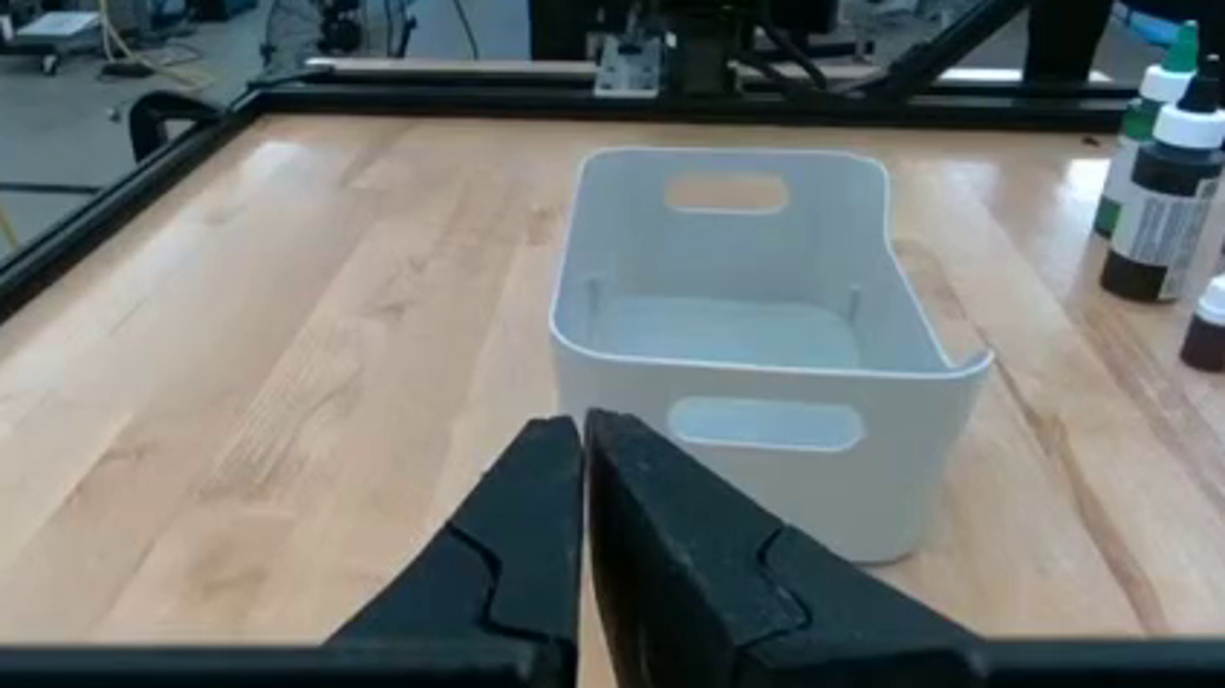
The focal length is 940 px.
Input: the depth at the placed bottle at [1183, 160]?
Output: 0.439 m or so.
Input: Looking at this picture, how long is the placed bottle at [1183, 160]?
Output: Roughly 0.121 m.
